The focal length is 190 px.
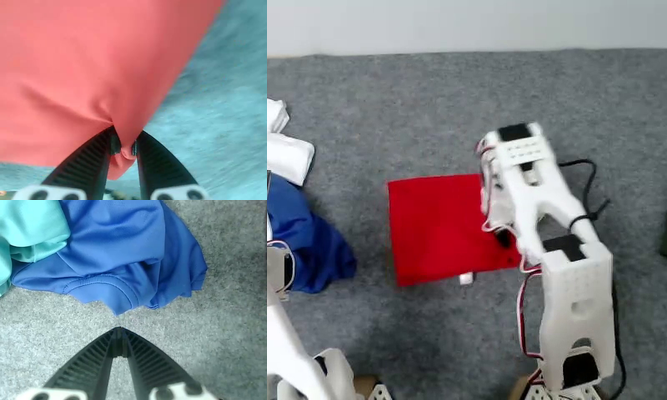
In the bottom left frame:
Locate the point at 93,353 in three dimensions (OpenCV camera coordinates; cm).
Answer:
(-2.1, 3.0, 10.5)

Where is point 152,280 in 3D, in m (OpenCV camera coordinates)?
(0.017, -0.018, 0.168)

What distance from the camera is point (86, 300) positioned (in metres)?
0.191

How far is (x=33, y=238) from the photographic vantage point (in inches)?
6.00

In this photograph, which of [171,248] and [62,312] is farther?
[62,312]

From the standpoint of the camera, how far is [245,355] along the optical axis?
0.202 meters

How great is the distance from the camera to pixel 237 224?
0.598 feet

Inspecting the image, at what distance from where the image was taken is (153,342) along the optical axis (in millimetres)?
209

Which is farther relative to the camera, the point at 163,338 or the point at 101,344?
the point at 163,338

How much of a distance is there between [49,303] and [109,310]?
0.072 m

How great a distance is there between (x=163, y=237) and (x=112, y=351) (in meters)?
0.095

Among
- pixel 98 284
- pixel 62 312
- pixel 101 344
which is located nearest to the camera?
pixel 101 344

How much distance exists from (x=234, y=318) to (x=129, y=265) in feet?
0.406

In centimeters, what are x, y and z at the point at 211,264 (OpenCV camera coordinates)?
(8.0, -3.7, 19.1)

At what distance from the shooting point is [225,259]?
0.189 m

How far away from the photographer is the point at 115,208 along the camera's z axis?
142 mm

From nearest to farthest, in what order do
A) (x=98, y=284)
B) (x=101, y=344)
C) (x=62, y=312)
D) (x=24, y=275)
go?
(x=101, y=344) < (x=98, y=284) < (x=24, y=275) < (x=62, y=312)

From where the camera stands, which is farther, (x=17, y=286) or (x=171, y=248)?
(x=17, y=286)

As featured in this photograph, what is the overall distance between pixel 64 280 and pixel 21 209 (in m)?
0.076

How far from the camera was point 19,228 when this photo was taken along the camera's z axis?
0.144m

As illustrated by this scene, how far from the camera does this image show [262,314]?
0.636 ft

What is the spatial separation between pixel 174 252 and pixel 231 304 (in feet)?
0.270

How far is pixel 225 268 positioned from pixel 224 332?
0.067 meters
